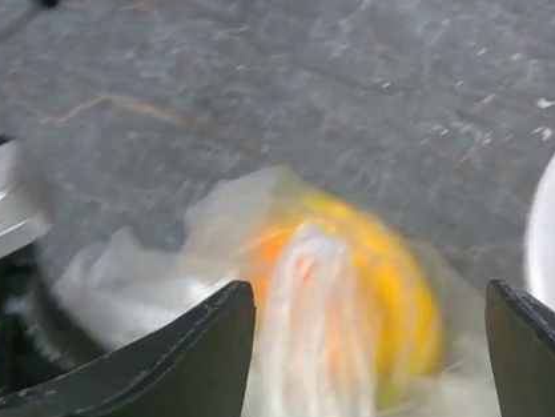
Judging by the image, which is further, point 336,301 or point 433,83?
point 433,83

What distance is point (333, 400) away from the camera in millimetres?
231

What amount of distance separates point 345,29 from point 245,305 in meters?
0.370

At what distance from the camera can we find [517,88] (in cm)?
40.2

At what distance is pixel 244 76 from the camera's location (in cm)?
47.2

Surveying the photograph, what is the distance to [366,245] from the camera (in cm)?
31.1

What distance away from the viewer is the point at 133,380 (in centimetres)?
8.7

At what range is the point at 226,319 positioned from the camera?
12.4 cm

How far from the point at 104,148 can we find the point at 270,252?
0.711 ft

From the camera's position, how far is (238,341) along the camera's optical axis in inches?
5.28

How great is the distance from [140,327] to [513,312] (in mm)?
221

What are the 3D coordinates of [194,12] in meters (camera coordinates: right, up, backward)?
(-0.067, 0.166, -0.513)

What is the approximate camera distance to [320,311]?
24.5 cm

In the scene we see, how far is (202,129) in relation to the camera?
462 mm

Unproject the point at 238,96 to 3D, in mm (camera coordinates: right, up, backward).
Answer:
(-28, 87, -465)

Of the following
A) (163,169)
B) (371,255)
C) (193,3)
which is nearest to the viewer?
(371,255)

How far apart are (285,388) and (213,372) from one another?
13.1 centimetres

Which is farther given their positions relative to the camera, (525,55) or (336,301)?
(525,55)

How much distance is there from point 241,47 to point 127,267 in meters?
0.234

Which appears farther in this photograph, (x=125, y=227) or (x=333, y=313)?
(x=125, y=227)

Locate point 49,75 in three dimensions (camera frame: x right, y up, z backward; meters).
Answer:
(-0.188, 0.112, -0.526)

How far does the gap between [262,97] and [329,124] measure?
0.060 m

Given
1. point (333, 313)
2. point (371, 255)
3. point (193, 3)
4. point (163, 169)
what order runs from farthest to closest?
point (193, 3) > point (163, 169) > point (371, 255) > point (333, 313)
